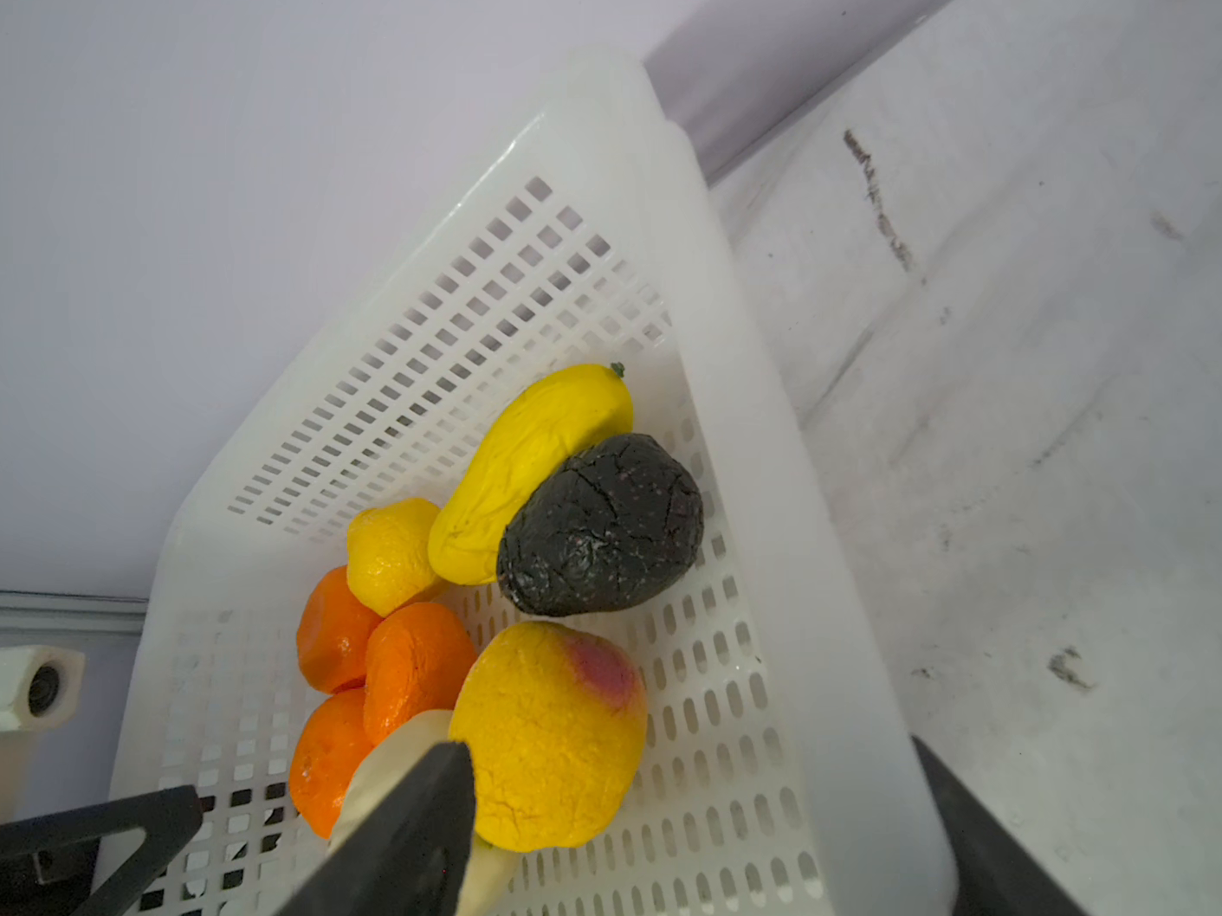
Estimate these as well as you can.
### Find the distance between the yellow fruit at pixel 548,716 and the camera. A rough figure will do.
Maybe 18 centimeters.

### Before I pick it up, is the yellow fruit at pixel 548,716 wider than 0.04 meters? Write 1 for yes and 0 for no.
1

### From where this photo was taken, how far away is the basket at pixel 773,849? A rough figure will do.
17 centimeters or so.

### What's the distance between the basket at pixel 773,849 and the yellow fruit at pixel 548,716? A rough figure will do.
It's about 8 centimeters.

